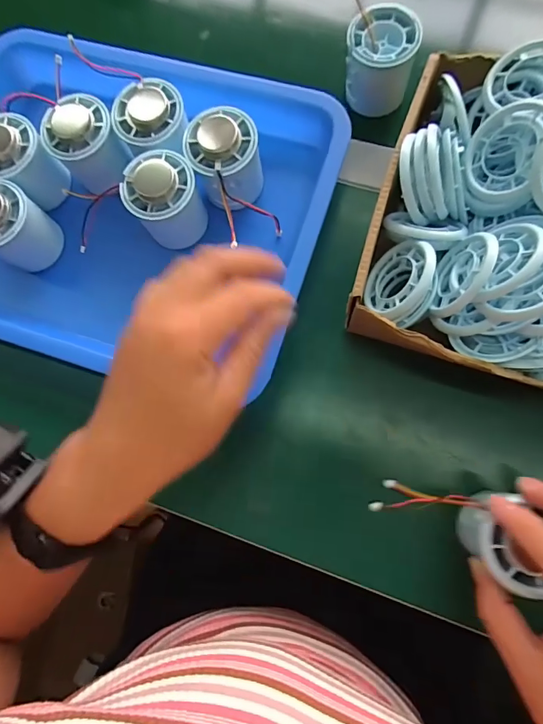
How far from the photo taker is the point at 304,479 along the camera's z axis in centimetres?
31.7

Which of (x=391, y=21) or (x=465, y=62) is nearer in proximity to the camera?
(x=465, y=62)

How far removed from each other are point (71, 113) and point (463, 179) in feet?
0.952

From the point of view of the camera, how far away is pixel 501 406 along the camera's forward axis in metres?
0.325

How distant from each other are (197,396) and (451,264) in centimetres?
19.1

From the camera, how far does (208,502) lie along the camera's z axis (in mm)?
302

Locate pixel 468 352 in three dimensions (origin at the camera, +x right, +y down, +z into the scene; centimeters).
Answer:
(12.6, -0.5, 26.5)

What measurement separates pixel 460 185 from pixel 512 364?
0.392 feet

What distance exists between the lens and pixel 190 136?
0.313 metres

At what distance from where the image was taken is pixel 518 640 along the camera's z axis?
222 millimetres

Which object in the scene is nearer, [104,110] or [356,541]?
[356,541]

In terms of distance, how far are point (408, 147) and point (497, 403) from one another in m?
0.201

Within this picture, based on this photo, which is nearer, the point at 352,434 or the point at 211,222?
the point at 352,434

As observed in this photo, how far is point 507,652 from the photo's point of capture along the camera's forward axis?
0.224 meters

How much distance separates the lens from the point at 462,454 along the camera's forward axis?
0.340 m

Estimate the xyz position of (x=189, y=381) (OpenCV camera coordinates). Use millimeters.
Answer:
(-39, 10, 200)

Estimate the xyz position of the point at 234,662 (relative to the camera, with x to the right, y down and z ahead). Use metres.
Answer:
(-0.019, 0.155, 0.209)

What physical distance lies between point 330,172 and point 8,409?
47.3 centimetres

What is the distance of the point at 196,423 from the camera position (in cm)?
21.0

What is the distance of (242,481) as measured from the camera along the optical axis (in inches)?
12.33
